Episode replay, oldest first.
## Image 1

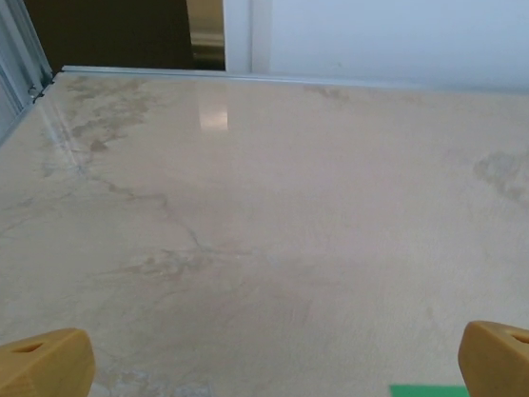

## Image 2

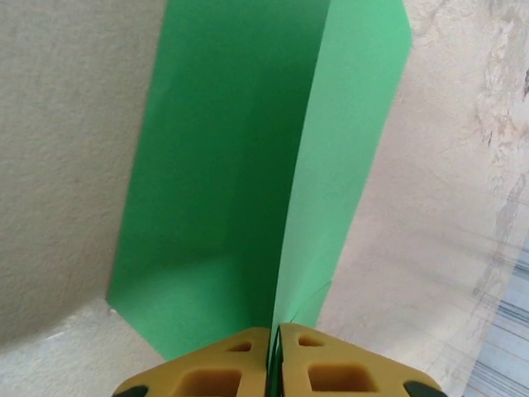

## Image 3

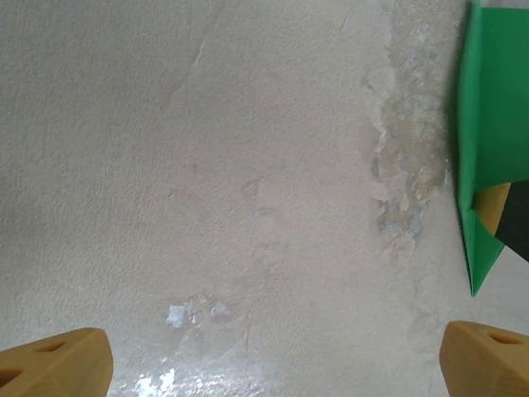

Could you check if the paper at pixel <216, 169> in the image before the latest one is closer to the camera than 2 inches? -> no
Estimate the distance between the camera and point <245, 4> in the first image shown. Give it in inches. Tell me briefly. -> Roughly 18.5 inches from the viewpoint.
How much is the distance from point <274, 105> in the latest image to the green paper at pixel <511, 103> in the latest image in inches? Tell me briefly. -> roughly 7.3 inches
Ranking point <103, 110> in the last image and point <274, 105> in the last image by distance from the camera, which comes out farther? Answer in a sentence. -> Point <274, 105> in the last image is deeper.
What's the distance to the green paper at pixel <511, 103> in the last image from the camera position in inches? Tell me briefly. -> Close to 10.0 inches.
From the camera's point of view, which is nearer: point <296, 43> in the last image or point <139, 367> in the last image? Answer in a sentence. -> Point <139, 367> in the last image is nearer.
